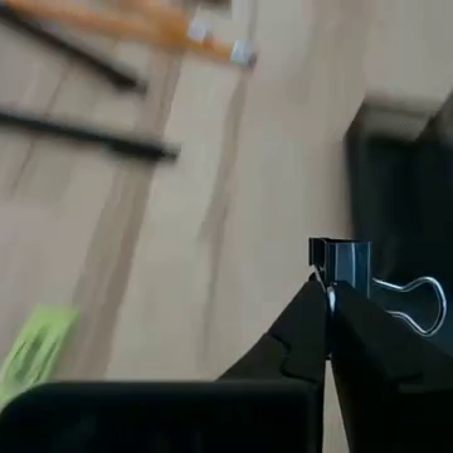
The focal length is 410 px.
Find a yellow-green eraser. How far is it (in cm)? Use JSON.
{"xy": [28, 364], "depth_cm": 19.2}
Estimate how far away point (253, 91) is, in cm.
29.4
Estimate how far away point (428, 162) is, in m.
0.281
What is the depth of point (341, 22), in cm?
34.8
